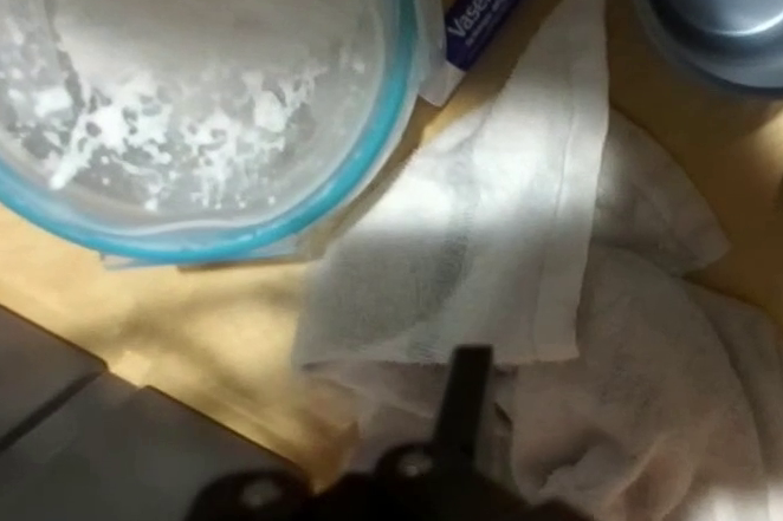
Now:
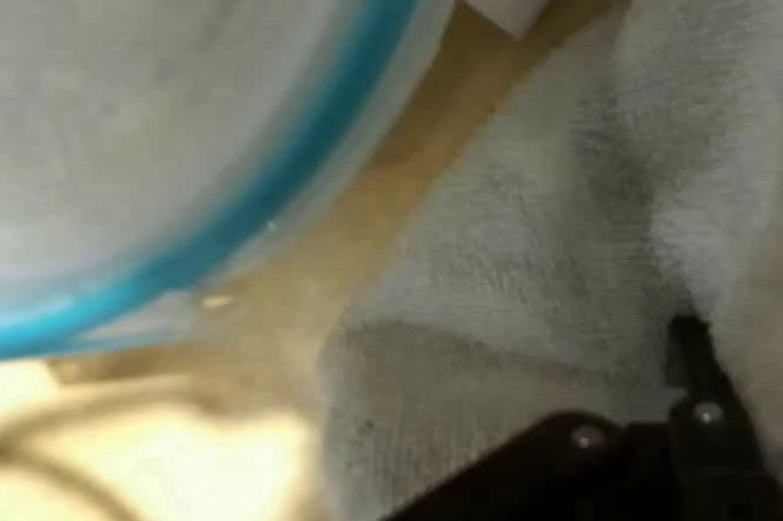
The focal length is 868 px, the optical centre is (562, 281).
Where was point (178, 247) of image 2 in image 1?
[294, 217]
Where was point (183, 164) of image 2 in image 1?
[297, 184]
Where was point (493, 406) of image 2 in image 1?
[421, 291]
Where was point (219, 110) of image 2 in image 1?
[312, 164]
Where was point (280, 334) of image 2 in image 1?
[306, 250]
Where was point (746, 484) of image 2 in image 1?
on the gripper
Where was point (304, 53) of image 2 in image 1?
[348, 145]
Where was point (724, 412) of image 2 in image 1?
on the gripper
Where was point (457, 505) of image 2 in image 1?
on the gripper
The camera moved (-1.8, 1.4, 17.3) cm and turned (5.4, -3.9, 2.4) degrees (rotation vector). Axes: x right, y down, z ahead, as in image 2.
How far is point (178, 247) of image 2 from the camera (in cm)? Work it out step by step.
In image 1: (294, 217)
Lens distortion: small
Corrected for the turn = (294, 217) rotated by (-5.4, 3.9, -2.4) degrees = (357, 309)
Parallax in x = 357 - 178 = 179 px
Pixels from centre = 357 - 562 = -205 px
Depth = (focal length · move right - pixels from centre · move ahead) / parallax = (868 · (-1.8) - (-205) · 17.3) / 179 = (-1562.4 - (-3546.5)) / 179 = 1984.1 / 179 = 11.1 cm
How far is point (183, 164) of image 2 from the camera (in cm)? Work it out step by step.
In image 1: (297, 184)
Lens distortion: small
Corrected for the turn = (297, 184) rotated by (-5.4, 3.9, -2.4) degrees = (360, 277)
Parallax in x = 360 - 183 = 177 px
Pixels from centre = 360 - 562 = -202 px
Depth = (focal length · move right - pixels from centre · move ahead) / parallax = (868 · (-1.8) - (-202) · 17.3) / 177 = (-1562.4 - (-3494.6)) / 177 = 1932.2 / 177 = 10.9 cm
